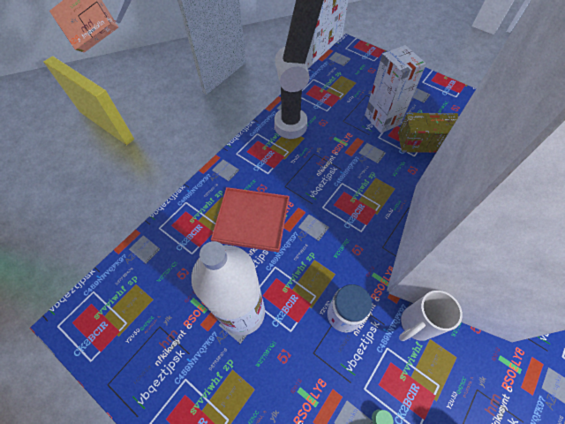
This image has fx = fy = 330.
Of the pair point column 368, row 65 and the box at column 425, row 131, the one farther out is point column 368, row 65.
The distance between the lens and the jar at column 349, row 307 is 55 centimetres.
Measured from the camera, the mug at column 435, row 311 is 62 centimetres away.
